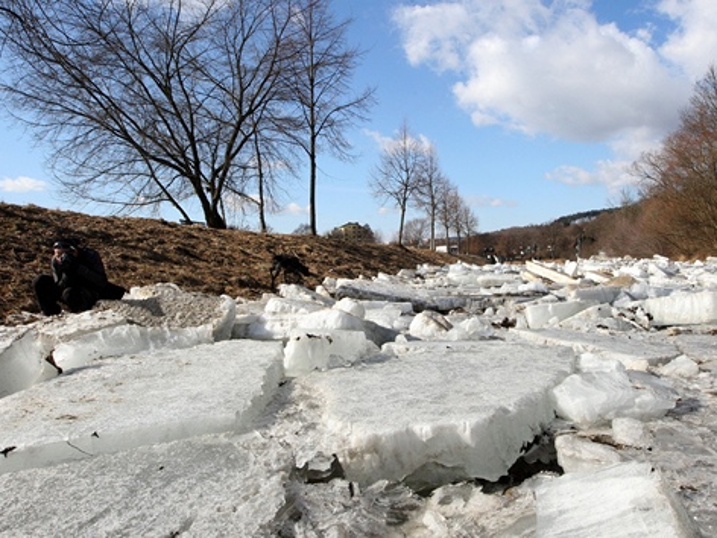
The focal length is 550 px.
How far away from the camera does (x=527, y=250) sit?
6111 centimetres

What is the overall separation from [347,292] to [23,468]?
3664 millimetres

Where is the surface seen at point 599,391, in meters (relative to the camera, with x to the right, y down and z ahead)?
(0.74, 0.37, 1.63)

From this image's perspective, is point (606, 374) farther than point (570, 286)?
No

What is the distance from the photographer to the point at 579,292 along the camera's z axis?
434 centimetres

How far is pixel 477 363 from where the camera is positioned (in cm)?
213

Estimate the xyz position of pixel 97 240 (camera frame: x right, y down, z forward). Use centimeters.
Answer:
(-356, -39, 768)

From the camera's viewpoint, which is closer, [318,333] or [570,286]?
[318,333]

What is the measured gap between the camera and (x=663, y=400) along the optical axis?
162 cm

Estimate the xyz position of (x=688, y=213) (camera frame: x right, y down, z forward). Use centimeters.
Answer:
(1199, -201, 1916)

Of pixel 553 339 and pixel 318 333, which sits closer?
pixel 318 333

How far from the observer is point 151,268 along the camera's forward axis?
697 centimetres

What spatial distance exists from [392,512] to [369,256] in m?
12.2

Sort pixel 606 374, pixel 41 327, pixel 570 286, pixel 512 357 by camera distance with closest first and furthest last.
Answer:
pixel 606 374 → pixel 512 357 → pixel 41 327 → pixel 570 286

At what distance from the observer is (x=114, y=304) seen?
3171 mm

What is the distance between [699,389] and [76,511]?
1.97 metres

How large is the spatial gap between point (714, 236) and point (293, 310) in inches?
769

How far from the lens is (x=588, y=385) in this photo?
1.68 metres

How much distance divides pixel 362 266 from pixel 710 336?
330 inches

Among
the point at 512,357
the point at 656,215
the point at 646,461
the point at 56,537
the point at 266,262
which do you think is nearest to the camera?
the point at 56,537

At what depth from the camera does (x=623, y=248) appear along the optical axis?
26.1 m

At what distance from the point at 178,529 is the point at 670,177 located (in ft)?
74.4

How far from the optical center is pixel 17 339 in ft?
7.11
